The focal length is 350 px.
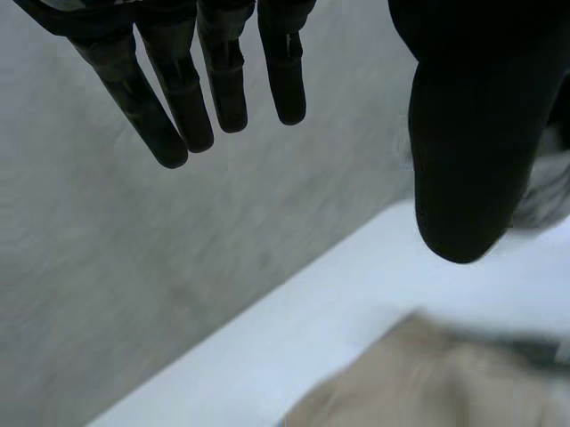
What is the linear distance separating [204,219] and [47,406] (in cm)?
39.1

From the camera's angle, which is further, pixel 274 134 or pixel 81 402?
pixel 274 134

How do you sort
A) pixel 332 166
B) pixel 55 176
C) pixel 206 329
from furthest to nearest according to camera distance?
pixel 332 166
pixel 206 329
pixel 55 176

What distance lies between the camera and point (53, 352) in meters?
0.552

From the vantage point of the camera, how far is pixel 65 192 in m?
0.558

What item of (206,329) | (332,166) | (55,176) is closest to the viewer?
(55,176)

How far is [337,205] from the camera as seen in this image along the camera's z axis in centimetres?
87.4

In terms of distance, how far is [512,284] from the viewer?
461 millimetres

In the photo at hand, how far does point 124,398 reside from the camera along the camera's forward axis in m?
0.604

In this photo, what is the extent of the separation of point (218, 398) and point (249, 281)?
10.53 inches

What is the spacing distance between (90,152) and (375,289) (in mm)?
534

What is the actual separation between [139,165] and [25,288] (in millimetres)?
261

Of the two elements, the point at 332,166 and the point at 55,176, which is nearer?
the point at 55,176

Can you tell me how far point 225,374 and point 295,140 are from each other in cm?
50.2

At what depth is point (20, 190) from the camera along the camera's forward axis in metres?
0.525

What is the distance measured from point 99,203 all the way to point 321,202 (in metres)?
0.480

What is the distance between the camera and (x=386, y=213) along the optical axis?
93.1cm

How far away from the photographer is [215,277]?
27.64 inches

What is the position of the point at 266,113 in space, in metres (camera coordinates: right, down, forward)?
(-0.041, -0.222, 0.752)

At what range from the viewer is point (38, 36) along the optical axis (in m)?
0.521

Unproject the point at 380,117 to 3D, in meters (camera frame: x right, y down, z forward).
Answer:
(0.258, -0.268, 0.947)

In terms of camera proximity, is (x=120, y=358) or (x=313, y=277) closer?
(x=120, y=358)

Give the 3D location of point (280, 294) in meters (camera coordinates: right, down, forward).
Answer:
(-0.012, 0.164, 0.739)
